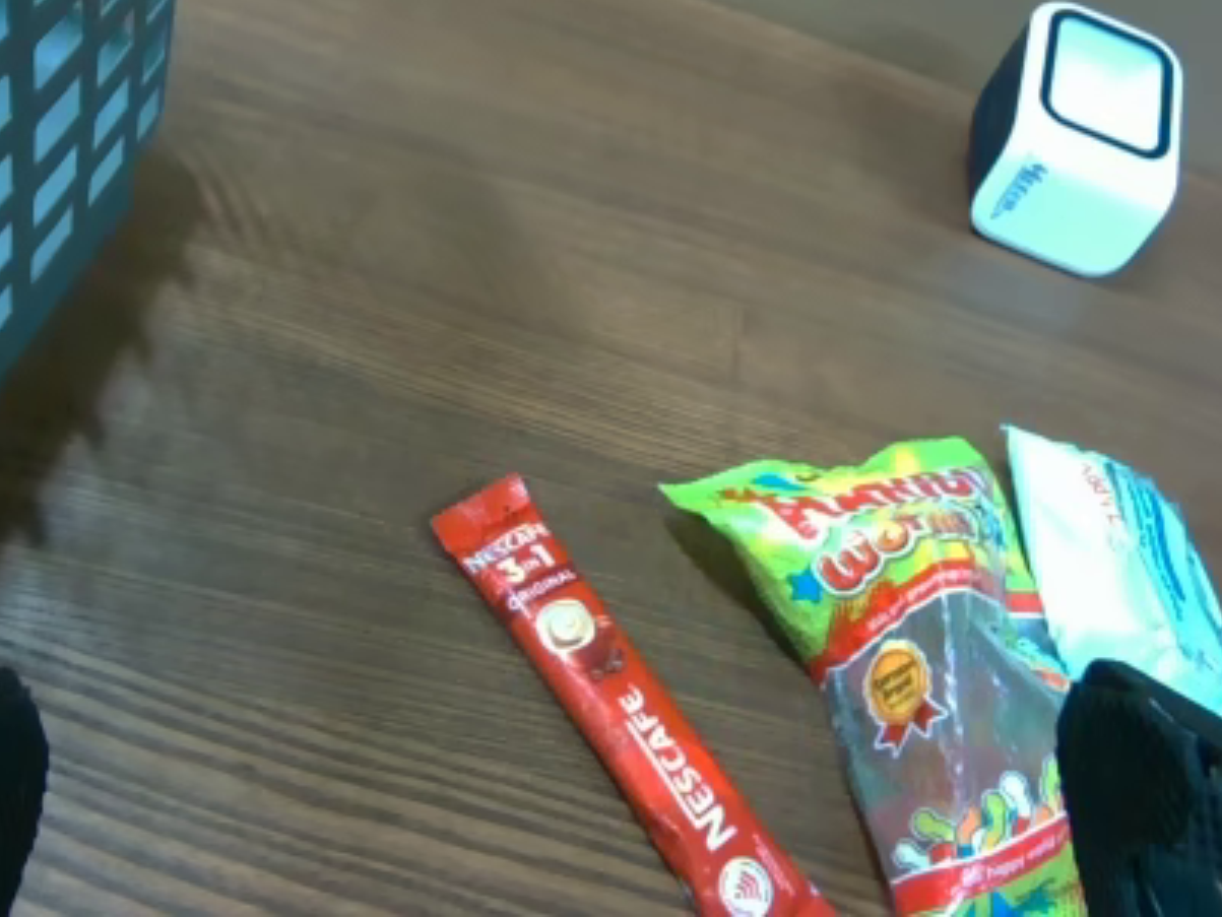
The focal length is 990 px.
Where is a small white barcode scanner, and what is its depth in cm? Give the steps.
Position in the image: (1080, 111)
Opposite edges: (1034, 254), (1126, 25)
Apparent size = sqrt((1126 - 1034)^2 + (254 - 25)^2) = 247 px
Real size ≈ 13.5 cm
Distance = focal length * real size / apparent size = 990 * 13.5 / 247 = 54.1 cm
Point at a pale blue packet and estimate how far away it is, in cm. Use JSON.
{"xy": [1135, 610], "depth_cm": 33.5}
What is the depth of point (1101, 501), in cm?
36.4
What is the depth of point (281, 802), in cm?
25.4
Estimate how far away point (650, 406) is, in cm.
37.9
